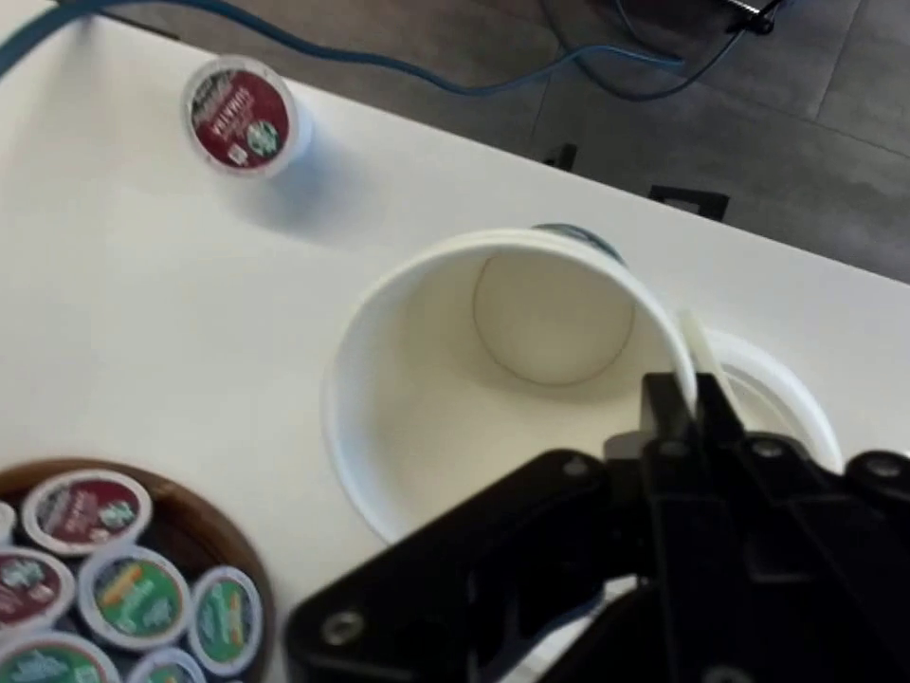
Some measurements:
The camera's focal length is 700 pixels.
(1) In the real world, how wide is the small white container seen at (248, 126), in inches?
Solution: Best guess: 1.9 inches.
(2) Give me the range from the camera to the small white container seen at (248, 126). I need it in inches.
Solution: About 11.8 inches.
